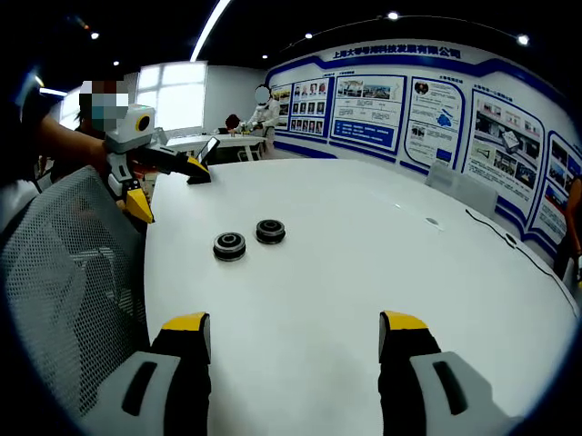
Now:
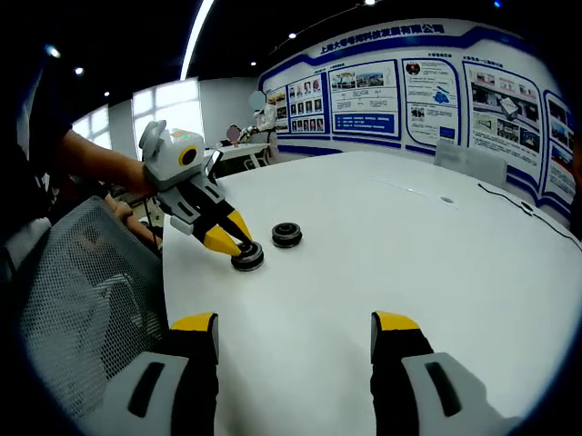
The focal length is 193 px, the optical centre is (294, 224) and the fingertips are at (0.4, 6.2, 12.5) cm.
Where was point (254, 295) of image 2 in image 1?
[234, 287]
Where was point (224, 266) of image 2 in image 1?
[205, 253]
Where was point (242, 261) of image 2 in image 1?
[224, 250]
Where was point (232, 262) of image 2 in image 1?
[214, 251]
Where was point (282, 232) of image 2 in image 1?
[266, 229]
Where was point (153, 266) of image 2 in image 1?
[136, 244]
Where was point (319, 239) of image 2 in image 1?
[303, 240]
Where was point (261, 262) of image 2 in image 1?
[242, 255]
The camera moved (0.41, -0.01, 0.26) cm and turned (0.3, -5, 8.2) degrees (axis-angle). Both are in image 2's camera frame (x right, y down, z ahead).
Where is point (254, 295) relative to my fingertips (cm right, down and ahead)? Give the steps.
Same point in image 1: (234, 287)
Lens distortion: small
Corrected for the turn = (234, 287) rotated by (-0.3, 5, -8.2) degrees = (261, 293)
Parallax in x = 261 − 254 = 7 px, too small to triangulate
Depth by eye ≈ 19.5 cm
Right of the camera ≈ -4.4 cm
Down from the camera ≈ 7.7 cm
Offset = (right, down, depth) − fingertips = (-4.4, 7.7, 19.5) − (0.4, 6.2, 12.5) = (-4.8, 1.5, 7.0) cm
Between the fingers? no
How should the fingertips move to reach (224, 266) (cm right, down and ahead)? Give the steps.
Same point in image 1: (205, 253)
Lens distortion: small
Corrected for the turn = (205, 253) rotated by (-0.3, 5, -8.2) degrees = (229, 264)
Parallax in x = 229 − 224 = 5 px, too small to triangulate
Depth by eye ≈ 24.1 cm
Right of the camera ≈ -9.4 cm
Down from the camera ≈ 5.6 cm
Offset = (right, down, depth) − fingertips = (-9.4, 5.6, 24.1) − (0.4, 6.2, 12.5) = (-9.8, -0.6, 11.6) cm
Between the fingers? no
